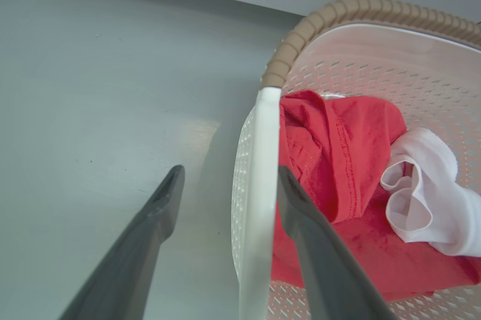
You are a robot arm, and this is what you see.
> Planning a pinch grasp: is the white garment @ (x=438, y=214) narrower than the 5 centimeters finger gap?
no
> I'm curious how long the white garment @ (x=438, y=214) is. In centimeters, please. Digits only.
10.8
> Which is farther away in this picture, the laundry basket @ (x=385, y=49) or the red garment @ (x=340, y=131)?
red garment
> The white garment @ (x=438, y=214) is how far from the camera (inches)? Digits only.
7.0
